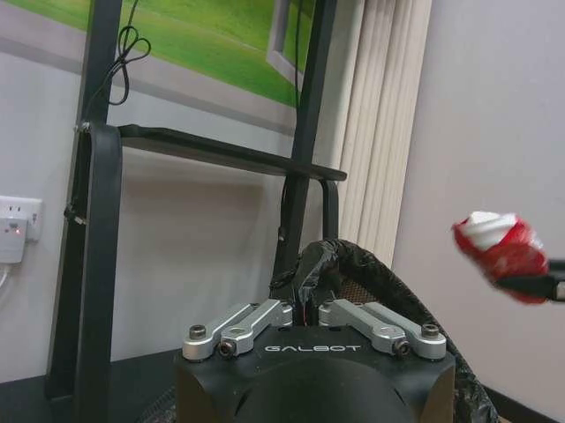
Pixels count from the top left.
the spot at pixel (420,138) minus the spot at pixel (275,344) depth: 41 inches
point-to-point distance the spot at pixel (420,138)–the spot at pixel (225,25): 29 inches
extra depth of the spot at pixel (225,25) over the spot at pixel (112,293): 14 inches
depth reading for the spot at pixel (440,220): 45 inches
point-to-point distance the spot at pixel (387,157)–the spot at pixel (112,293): 36 inches
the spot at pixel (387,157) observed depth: 44 inches
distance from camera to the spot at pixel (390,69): 43 inches
